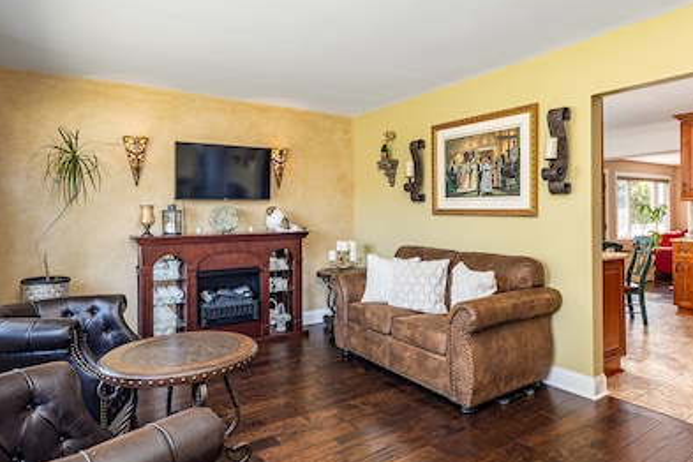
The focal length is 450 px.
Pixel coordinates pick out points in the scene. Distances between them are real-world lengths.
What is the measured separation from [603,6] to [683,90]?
2459mm

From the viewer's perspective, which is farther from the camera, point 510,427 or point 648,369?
point 648,369

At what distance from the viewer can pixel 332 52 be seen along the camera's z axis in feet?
10.8

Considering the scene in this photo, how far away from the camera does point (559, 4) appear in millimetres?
2494

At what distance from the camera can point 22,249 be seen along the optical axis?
378 centimetres

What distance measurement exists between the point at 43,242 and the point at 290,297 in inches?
89.6

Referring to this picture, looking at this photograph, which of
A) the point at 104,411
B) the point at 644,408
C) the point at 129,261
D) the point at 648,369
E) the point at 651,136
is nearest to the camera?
the point at 104,411

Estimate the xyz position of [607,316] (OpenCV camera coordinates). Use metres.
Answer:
(2.05, 0.66, 3.46)

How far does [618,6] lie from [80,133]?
13.6 ft

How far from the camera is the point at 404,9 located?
261cm

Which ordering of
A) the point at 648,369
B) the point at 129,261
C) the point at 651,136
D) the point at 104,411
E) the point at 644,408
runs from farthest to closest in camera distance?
1. the point at 651,136
2. the point at 129,261
3. the point at 648,369
4. the point at 644,408
5. the point at 104,411

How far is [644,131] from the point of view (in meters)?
6.19

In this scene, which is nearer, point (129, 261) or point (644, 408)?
point (644, 408)

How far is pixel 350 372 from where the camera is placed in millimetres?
3673

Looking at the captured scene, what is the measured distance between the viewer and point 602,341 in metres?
3.12

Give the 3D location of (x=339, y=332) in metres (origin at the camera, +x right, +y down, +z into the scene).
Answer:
(-0.05, 0.90, 4.06)

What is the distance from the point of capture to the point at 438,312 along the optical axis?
3.48 metres

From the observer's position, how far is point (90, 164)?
13.2 feet

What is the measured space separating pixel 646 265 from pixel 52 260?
5840 millimetres

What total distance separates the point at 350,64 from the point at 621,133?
489cm

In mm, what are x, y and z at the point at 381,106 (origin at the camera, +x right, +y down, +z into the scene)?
(407, -1398, 4976)

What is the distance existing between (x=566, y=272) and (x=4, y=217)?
437 centimetres

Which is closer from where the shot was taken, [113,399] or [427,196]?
[113,399]
